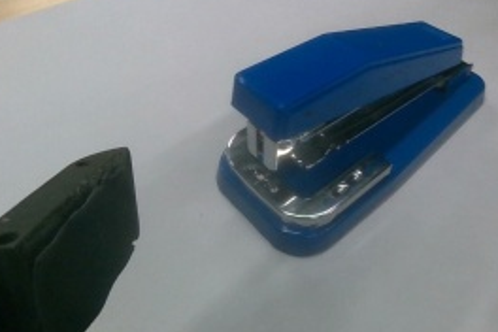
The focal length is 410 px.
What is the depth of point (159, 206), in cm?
15.9
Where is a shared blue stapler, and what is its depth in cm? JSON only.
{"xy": [351, 104], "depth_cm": 13.8}
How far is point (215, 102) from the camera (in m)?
0.202
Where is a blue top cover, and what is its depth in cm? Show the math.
Location: (351, 66)
Edge pixels: (330, 35), (361, 106)
Apparent size = sqrt((361 - 330)^2 + (106 - 35)^2) = 77 px
Real size ≈ 2.7 cm
Depth = focal length * real size / apparent size = 410 * 2.7 / 77 = 14.4 cm
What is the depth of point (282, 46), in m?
0.236
